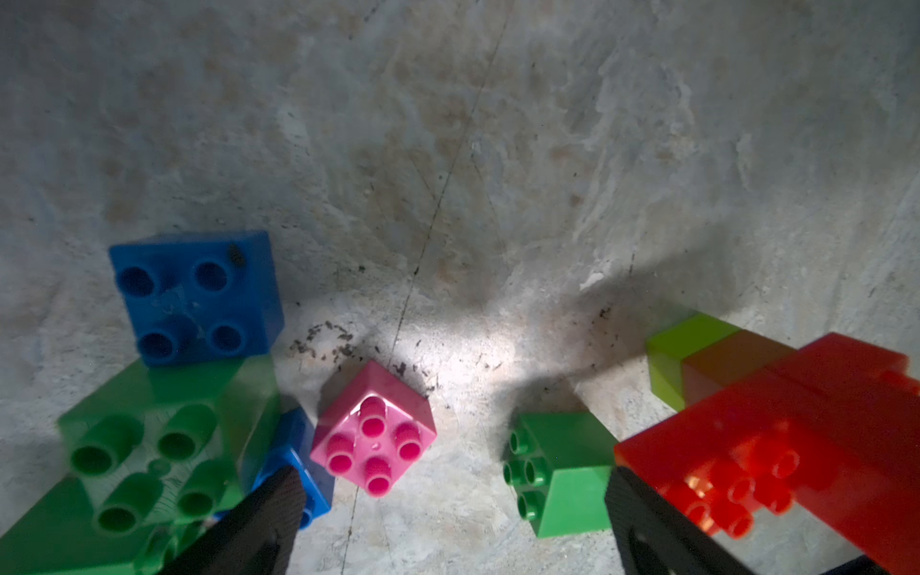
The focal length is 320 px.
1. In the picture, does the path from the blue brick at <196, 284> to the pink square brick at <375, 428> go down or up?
down
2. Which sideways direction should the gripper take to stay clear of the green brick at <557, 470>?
left
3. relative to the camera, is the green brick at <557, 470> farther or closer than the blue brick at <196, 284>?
farther
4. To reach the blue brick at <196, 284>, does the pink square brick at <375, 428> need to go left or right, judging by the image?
left
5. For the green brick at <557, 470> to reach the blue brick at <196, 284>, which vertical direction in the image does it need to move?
up
